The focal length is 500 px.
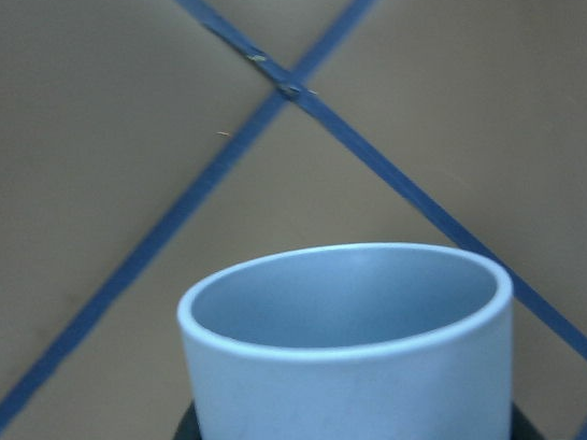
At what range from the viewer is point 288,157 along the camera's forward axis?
0.252m

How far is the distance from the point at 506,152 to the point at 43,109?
23.5cm

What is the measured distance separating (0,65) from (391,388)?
0.766 ft

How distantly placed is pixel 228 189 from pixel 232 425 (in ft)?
0.527

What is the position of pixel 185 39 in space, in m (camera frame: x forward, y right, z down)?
(0.246, -0.053, -0.088)

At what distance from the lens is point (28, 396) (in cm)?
23.1

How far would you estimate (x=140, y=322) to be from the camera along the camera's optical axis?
0.784ft

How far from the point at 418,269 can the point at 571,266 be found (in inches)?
6.73

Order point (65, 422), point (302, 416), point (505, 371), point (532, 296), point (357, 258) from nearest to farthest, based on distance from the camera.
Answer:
point (302, 416) < point (505, 371) < point (357, 258) < point (65, 422) < point (532, 296)

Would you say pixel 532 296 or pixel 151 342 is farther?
pixel 532 296

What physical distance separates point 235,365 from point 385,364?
2.8 centimetres

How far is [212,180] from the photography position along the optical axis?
0.246m

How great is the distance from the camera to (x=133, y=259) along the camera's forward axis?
0.785ft

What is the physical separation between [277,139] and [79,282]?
0.116 m

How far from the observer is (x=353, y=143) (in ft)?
0.845

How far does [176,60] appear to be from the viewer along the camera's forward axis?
24.5 centimetres

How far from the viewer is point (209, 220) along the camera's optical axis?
24.5 centimetres

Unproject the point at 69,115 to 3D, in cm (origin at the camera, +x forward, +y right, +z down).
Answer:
(23.8, -10.5, -4.9)

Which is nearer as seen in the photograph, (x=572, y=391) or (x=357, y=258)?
(x=357, y=258)

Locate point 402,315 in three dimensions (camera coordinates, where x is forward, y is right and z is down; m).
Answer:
(0.145, 0.032, 0.028)

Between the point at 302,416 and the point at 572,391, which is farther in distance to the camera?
the point at 572,391

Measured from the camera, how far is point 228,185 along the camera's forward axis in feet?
0.812

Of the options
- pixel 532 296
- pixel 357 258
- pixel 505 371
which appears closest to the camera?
pixel 505 371
